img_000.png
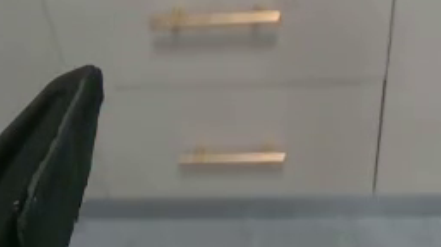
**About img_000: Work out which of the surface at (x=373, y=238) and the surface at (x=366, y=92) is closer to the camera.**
the surface at (x=366, y=92)

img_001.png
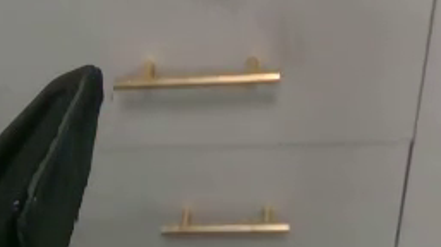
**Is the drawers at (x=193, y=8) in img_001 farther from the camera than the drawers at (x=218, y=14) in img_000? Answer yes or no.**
no

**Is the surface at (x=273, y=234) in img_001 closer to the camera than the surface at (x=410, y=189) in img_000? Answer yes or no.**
yes

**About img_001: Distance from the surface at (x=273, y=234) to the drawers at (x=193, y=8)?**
35.8 centimetres

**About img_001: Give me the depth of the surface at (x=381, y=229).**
70.0 centimetres

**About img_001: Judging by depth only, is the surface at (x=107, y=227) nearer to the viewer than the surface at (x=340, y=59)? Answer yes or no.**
no

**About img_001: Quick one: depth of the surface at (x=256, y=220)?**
70.1 centimetres

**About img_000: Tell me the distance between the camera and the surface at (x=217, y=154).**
83.4 centimetres

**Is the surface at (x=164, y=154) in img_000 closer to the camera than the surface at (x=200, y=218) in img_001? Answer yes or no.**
no

